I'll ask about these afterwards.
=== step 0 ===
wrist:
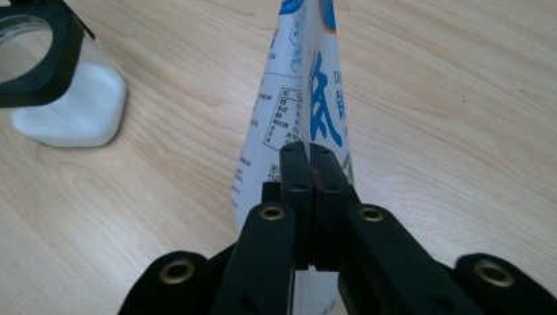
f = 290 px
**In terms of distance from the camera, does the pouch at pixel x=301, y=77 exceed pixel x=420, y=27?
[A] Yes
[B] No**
[B]

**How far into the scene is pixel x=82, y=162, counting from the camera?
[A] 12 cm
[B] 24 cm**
[B]

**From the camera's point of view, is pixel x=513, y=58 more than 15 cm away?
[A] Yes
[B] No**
[A]

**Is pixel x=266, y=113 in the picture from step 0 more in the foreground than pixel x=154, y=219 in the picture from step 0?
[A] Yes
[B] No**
[A]

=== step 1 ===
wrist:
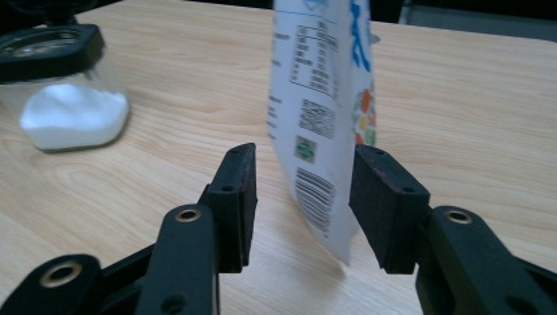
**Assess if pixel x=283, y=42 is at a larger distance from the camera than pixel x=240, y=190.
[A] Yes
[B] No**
[A]

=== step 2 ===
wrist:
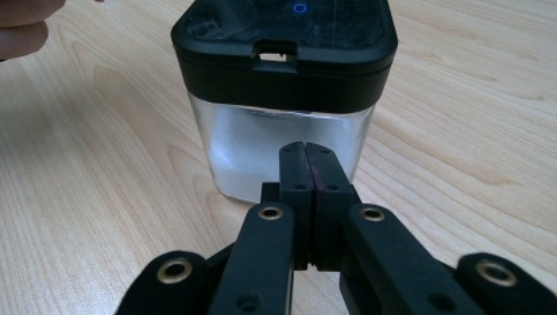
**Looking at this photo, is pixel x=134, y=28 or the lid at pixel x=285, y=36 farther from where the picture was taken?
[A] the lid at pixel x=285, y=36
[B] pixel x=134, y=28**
[B]

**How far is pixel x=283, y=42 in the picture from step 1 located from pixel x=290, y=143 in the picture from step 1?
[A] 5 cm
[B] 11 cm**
[A]

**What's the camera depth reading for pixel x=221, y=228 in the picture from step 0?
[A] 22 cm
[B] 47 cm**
[A]

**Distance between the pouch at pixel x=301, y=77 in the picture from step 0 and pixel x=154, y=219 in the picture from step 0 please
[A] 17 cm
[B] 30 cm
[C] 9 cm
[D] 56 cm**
[A]

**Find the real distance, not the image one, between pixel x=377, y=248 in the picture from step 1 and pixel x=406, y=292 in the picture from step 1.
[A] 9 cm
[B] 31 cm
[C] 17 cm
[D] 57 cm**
[A]

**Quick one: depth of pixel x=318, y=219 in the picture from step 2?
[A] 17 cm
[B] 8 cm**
[B]

